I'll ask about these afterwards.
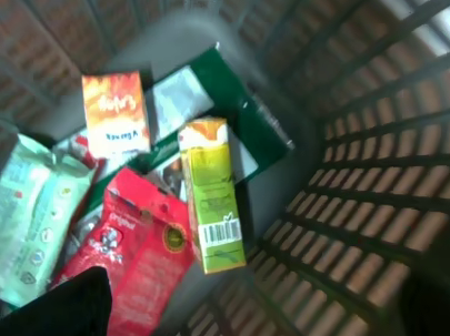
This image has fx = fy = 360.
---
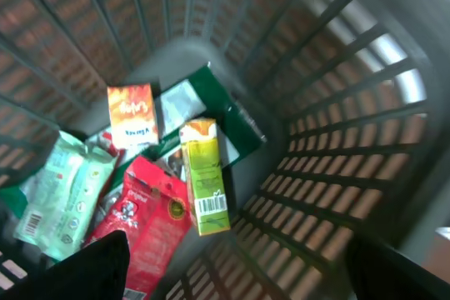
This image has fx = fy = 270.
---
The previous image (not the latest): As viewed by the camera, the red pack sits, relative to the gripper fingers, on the left.
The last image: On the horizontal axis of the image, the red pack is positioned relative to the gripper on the left.
